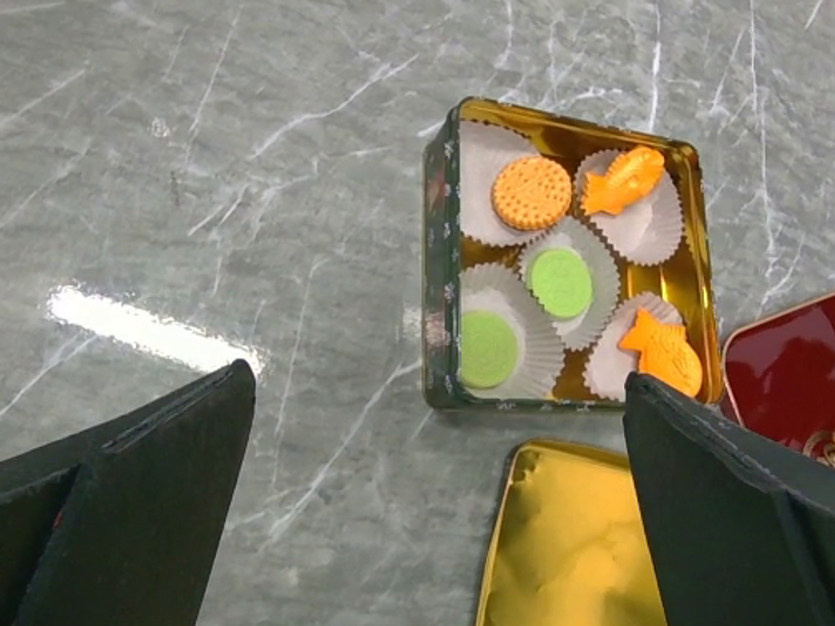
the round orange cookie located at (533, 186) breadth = 48 mm
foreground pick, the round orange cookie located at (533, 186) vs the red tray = the round orange cookie
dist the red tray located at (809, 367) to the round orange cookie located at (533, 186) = 260 mm
